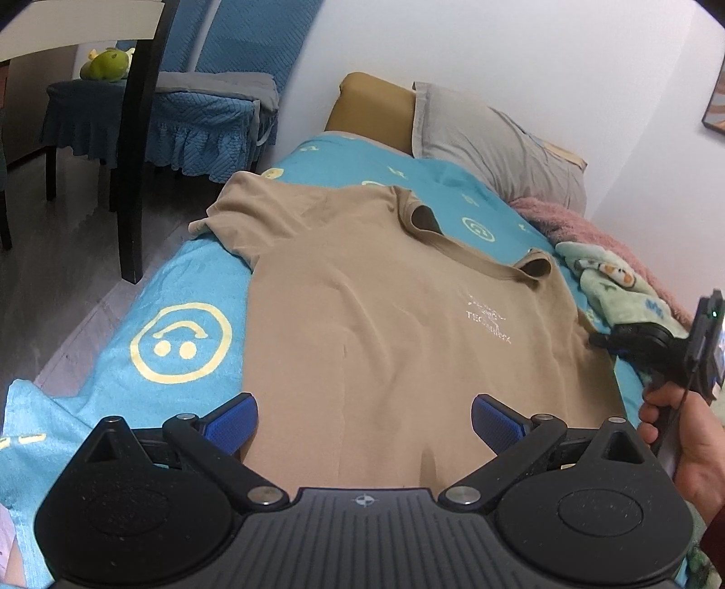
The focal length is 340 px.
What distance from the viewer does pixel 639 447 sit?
65 millimetres

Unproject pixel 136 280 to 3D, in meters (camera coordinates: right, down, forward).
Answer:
(-0.575, -0.086, 0.700)

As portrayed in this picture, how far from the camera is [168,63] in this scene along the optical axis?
79.1 centimetres

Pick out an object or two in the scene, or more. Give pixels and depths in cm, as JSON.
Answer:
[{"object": "grey pillow", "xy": [490, 144], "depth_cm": 85.9}, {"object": "bed", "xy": [190, 290], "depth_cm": 24.9}, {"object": "tan shirt", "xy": [362, 317], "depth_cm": 27.1}, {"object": "tan cushion", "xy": [371, 107], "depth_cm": 87.6}]

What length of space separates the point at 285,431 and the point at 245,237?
0.664ft

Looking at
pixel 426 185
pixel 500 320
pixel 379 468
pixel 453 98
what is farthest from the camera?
pixel 453 98

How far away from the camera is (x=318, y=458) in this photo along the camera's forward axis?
0.559 feet

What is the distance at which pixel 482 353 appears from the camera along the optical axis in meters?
0.306

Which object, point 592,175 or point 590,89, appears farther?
point 592,175

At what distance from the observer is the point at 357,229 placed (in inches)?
14.89

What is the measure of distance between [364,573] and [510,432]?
7.8 centimetres

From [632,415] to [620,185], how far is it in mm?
1151

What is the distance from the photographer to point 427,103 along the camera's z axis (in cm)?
85.2

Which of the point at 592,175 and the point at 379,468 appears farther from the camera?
the point at 592,175

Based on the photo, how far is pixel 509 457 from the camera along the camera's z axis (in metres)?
0.072

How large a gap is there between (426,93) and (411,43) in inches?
9.42

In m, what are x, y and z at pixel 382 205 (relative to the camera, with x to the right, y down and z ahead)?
(0.022, -0.149, 0.439)

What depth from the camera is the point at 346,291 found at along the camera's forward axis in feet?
0.932
